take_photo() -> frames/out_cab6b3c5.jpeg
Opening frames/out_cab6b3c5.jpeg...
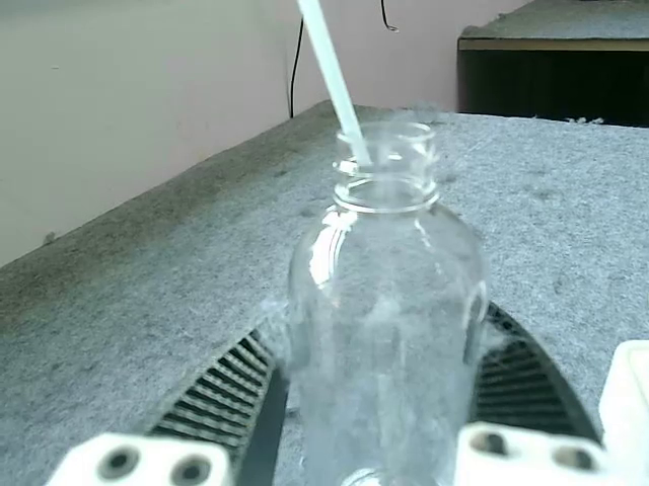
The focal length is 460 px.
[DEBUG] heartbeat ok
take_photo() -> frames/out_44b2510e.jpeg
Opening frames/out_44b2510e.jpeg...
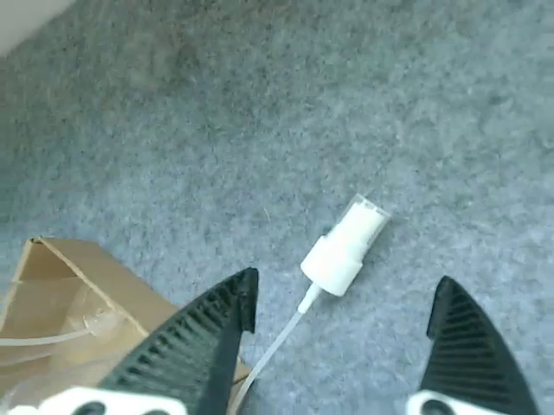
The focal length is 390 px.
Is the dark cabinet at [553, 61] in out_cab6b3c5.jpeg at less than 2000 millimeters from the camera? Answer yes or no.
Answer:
yes
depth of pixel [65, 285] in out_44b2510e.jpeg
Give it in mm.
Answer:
253 millimeters
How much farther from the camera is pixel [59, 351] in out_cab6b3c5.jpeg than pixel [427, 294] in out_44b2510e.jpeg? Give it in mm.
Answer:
163 millimeters
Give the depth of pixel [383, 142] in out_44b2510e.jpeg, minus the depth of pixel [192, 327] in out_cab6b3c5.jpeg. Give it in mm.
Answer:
-152 millimeters
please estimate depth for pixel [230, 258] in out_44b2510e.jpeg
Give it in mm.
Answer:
209 millimeters
